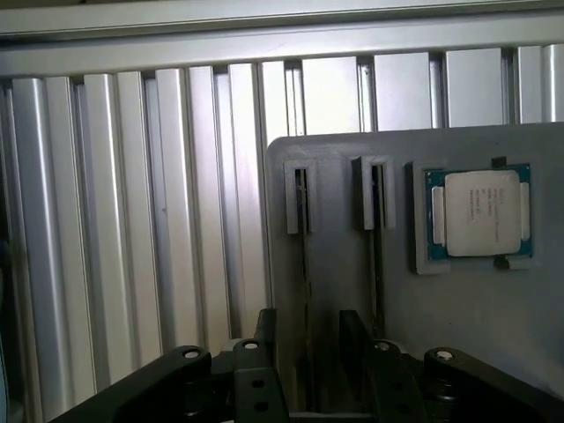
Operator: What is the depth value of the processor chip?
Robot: Close to 0.171 m.
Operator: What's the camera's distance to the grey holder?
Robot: Estimated at 0.186 m.
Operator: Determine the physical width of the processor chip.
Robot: 0.038 m
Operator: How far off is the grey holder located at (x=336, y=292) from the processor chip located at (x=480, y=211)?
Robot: Best guess: 0.083 m.
